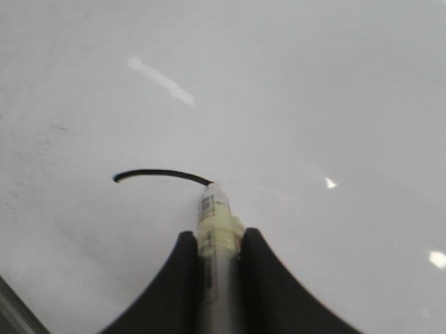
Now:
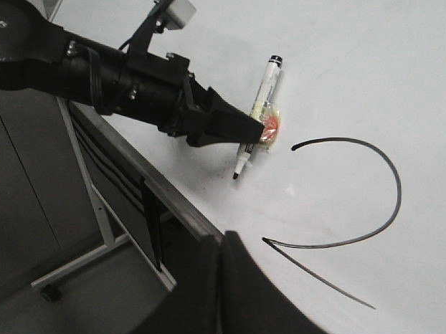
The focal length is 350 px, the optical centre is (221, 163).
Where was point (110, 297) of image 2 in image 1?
out of view
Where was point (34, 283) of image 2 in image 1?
out of view
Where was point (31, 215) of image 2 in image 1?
out of view
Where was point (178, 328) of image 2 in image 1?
on the gripper
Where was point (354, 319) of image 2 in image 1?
out of view
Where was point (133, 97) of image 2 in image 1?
moved
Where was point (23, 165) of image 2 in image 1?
out of view
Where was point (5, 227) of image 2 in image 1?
out of view
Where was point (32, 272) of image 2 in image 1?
out of view
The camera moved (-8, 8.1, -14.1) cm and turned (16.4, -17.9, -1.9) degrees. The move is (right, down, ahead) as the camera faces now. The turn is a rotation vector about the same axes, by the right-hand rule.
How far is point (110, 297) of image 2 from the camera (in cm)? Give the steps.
Same point in image 1: out of view, so can't triangulate
Depth by eye: about 123.7 cm
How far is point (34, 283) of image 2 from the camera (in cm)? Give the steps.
Same point in image 1: out of view, so can't triangulate
Depth by eye: about 119.3 cm
